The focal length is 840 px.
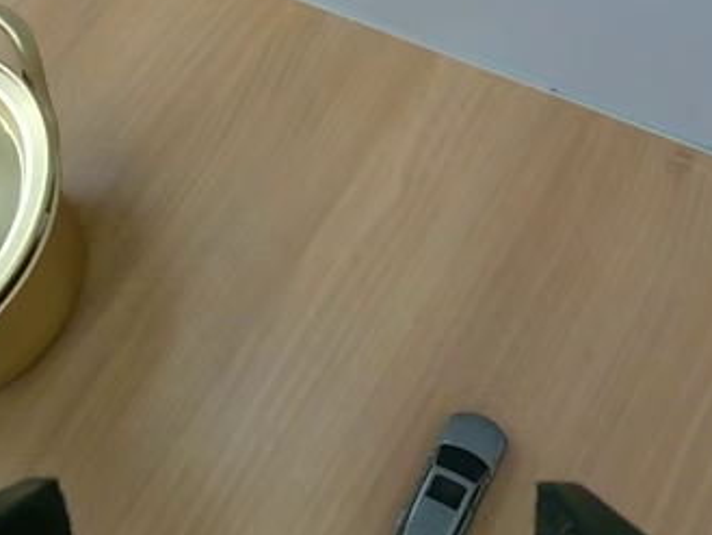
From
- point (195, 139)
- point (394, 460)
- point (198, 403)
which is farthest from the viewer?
point (195, 139)

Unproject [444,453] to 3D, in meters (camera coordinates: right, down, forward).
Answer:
(0.035, 0.074, 0.330)

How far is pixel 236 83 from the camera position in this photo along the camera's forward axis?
457 mm

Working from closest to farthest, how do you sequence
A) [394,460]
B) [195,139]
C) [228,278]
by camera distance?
1. [394,460]
2. [228,278]
3. [195,139]

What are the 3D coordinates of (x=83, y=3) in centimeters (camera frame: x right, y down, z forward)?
(-16.0, -15.6, 50.4)

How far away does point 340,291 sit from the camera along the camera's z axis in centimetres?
39.1

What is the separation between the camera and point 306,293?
0.393 m

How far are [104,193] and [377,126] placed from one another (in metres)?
0.144

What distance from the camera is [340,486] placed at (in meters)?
0.350

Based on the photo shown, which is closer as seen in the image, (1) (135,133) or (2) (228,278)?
(2) (228,278)

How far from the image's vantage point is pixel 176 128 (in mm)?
450

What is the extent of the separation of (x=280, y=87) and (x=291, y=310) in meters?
0.131

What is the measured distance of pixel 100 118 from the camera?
461mm

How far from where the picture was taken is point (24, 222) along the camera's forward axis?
346mm

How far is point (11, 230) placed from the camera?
1.130 ft

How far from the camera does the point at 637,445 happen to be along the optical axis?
0.337 meters

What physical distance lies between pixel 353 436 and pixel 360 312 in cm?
5.8

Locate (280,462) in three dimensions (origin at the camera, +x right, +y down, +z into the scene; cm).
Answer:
(-3.2, 8.3, 35.8)

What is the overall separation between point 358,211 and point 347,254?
0.024m

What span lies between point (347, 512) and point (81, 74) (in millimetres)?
290

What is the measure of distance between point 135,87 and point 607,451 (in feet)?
1.021

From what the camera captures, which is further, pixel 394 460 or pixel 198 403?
pixel 198 403

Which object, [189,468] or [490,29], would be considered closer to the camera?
[189,468]
